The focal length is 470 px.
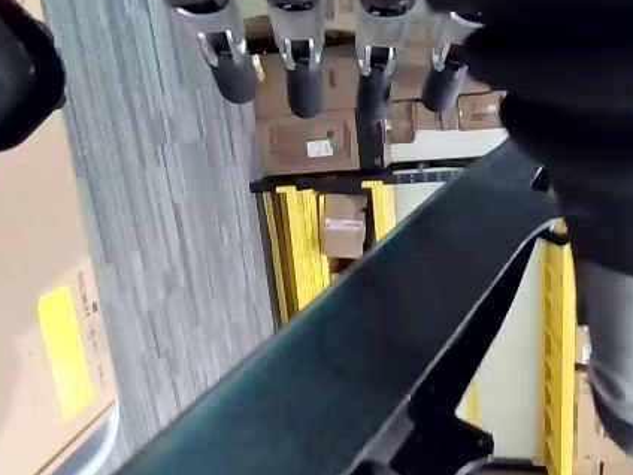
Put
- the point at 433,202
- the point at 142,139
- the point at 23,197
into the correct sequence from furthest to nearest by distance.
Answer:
1. the point at 142,139
2. the point at 23,197
3. the point at 433,202

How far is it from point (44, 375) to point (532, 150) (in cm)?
44.1

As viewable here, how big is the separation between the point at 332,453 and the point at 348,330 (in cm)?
3.5

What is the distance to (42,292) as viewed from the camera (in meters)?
0.40

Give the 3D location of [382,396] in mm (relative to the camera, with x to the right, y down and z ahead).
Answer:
(18, 43, 127)

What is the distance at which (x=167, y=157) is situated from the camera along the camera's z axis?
1.45 m

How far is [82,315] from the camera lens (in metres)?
0.45

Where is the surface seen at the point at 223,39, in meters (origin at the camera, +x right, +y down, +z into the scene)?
(-0.026, -0.055, 0.131)

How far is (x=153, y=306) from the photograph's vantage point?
4.531ft

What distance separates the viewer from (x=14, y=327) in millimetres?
376

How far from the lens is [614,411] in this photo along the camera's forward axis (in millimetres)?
104

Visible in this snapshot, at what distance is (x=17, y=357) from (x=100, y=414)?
0.12 meters

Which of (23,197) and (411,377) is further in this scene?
(23,197)

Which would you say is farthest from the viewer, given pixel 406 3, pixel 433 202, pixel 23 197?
pixel 23 197

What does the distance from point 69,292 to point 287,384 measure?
36.8cm

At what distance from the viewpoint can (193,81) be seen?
5.230ft

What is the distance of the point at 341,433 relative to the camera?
12.0 cm

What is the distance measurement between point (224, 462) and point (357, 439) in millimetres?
33

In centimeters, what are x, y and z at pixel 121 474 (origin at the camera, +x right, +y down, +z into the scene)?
(-4.6, 5.6, 11.7)

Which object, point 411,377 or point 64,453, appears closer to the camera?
point 411,377

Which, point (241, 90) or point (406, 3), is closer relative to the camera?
point (406, 3)

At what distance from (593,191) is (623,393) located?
5.6 cm

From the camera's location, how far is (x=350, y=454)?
0.12 m
